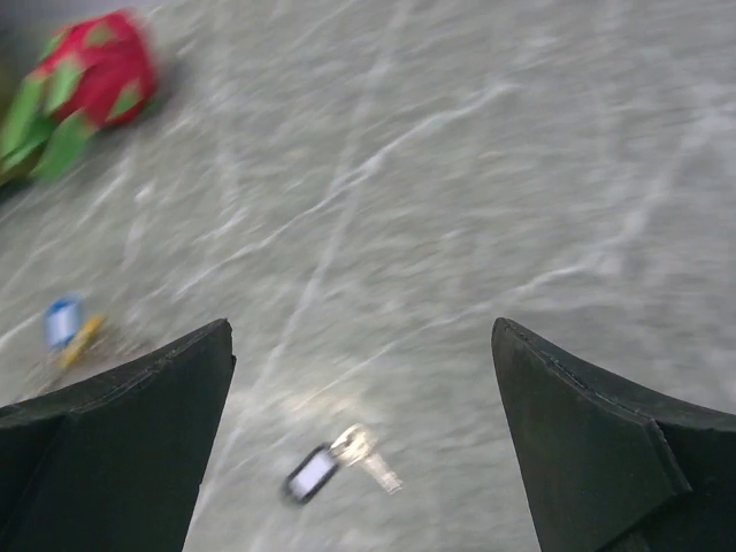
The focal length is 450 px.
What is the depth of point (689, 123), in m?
0.375
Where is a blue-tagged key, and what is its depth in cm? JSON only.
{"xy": [62, 322], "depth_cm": 40.5}
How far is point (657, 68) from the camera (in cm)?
40.1
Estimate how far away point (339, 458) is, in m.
0.320
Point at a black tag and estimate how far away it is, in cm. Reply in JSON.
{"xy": [317, 468], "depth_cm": 31.9}
